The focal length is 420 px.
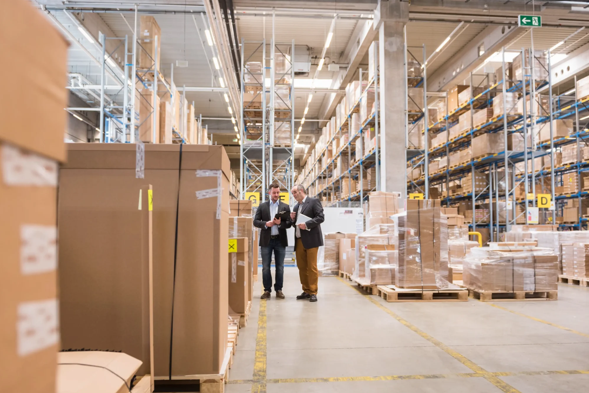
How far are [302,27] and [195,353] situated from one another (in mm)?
12602

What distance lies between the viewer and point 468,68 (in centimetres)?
1434

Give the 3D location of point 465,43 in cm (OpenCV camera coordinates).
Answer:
(591, -527, 1446)

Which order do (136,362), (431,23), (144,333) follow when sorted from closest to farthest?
(136,362) < (144,333) < (431,23)

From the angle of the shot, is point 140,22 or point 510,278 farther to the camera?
point 140,22

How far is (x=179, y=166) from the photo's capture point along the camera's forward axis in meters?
2.61

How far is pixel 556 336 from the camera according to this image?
13.6 feet

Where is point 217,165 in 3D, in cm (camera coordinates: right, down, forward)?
(-47, -19, 262)

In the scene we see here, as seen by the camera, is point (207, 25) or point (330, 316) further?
point (207, 25)

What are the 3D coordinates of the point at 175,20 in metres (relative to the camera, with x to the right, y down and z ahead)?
(-3.31, -4.91, 12.01)

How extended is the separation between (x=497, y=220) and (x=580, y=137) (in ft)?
13.2

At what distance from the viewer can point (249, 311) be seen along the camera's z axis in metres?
5.43

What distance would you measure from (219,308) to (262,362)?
1073 millimetres

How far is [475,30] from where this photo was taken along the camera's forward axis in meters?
13.5

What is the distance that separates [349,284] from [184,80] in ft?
39.7

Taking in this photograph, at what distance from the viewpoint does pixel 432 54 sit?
1518cm

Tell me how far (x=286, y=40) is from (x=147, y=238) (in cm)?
1345

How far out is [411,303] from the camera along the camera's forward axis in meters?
6.23

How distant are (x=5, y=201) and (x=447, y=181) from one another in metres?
15.2

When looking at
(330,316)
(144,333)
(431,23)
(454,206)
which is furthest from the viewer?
(454,206)

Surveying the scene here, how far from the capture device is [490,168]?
13554 mm

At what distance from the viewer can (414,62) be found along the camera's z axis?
1161 cm

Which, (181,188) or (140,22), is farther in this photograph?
(140,22)
